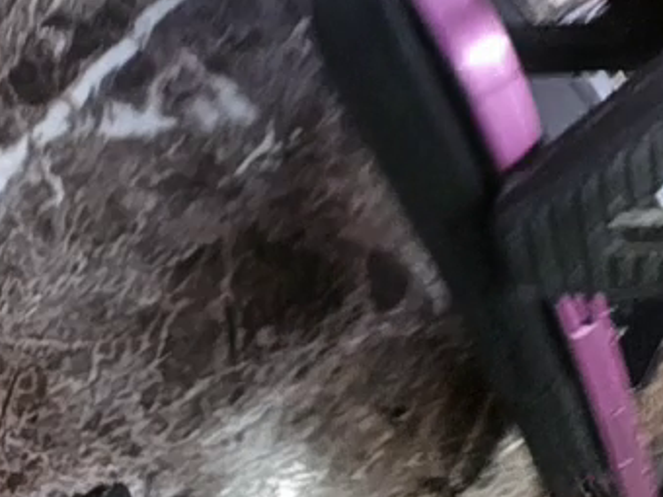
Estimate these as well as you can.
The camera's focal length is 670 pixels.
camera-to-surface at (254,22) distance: 18.6 cm
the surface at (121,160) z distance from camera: 16.1 cm
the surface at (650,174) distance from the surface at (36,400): 13.2 cm
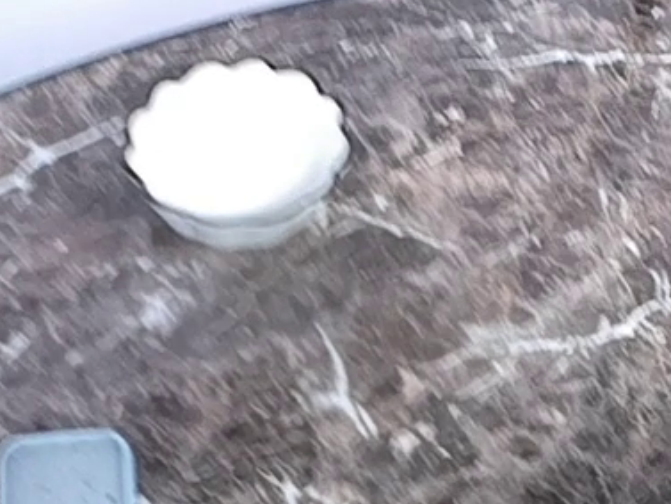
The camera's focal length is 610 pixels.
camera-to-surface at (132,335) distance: 33.8 cm
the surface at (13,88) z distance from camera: 45.6 cm
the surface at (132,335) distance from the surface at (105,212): 9.3 cm
